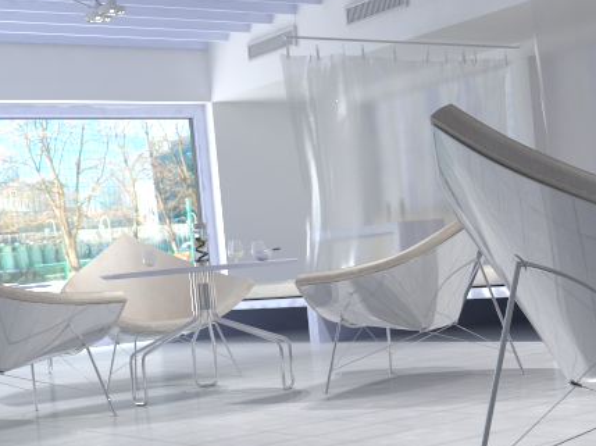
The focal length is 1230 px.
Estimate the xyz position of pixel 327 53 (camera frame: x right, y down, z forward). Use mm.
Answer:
(225, -1272, 9364)

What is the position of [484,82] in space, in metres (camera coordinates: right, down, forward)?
(1.35, -1.02, 8.92)

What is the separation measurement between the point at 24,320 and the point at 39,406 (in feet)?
3.40

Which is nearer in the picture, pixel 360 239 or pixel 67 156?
pixel 360 239

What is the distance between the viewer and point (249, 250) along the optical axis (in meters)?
10.9

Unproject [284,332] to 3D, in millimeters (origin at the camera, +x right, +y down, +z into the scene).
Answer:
(-107, 863, 9688)

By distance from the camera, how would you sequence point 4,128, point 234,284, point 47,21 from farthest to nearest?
point 4,128 > point 47,21 > point 234,284

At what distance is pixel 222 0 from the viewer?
9.33 meters

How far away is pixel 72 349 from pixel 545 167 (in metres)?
3.06

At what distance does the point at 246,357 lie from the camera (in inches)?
284

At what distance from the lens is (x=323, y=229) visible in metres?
7.95

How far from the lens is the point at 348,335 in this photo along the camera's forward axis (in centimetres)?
796

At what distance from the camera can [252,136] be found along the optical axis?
11.1 metres

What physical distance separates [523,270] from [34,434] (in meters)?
2.59

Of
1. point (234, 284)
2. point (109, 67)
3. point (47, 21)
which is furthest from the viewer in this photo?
point (109, 67)

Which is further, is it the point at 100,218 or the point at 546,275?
the point at 100,218

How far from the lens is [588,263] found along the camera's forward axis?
205 cm

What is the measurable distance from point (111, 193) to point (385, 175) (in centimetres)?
460

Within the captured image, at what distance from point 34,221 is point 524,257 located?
394 inches

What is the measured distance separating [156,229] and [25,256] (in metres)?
1.37

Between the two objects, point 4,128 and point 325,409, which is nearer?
point 325,409

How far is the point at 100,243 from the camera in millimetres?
12116

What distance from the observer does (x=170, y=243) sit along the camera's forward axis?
12519mm
